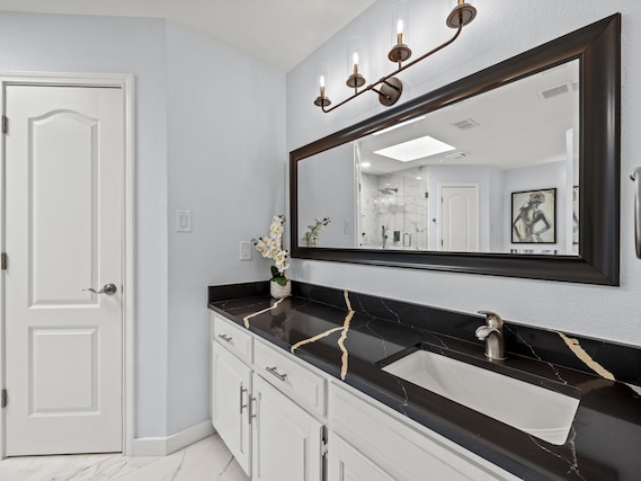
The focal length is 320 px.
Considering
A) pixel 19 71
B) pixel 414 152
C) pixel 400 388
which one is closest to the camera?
pixel 400 388

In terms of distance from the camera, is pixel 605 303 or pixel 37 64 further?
pixel 37 64

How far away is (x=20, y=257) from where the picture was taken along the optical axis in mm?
1806

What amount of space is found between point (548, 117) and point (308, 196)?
1.35 meters

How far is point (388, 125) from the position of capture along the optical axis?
1.53 metres

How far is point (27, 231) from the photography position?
1.81 metres

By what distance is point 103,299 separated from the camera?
1853 millimetres

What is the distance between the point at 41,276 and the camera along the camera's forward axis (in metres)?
1.83

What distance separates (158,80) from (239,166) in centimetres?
64

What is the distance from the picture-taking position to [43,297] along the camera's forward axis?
1.83 meters

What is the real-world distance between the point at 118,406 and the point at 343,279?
1.48 m

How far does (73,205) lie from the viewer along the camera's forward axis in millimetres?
1837

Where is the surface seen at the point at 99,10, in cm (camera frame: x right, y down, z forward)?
(-121, -126, 179)

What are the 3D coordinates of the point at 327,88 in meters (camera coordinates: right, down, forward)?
(0.04, -0.92, 1.93)

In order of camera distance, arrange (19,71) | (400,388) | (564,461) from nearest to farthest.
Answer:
(564,461), (400,388), (19,71)

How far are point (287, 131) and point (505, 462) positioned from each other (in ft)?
7.09

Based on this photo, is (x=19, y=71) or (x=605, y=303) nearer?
(x=605, y=303)

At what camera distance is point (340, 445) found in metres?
0.98

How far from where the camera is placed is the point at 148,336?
6.16 feet

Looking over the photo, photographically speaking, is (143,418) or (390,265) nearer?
(390,265)

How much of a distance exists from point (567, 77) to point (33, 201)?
8.27ft

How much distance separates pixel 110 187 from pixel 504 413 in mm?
2135

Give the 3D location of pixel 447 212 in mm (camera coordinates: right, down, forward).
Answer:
(532, -117, 1318)
